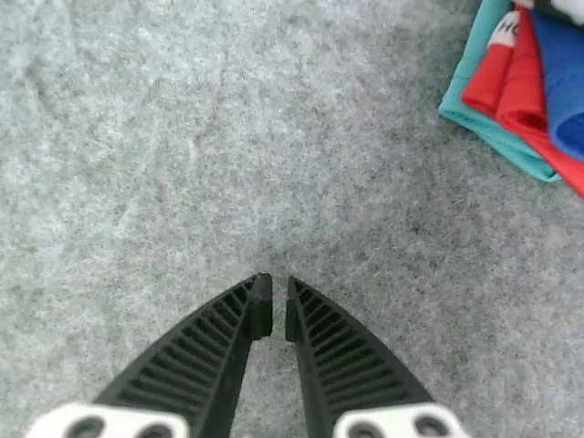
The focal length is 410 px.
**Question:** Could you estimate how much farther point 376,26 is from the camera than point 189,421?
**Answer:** by 0.068 m

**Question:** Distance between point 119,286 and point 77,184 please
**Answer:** That's roughly 0.036 m.

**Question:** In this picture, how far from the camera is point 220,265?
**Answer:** Estimated at 0.135 m.

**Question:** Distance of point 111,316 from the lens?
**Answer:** 0.133 m from the camera.

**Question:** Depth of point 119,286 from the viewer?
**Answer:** 0.134 m from the camera.

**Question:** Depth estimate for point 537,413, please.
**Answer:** 0.135 m, roughly.

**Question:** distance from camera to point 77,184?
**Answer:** 0.135 m from the camera.

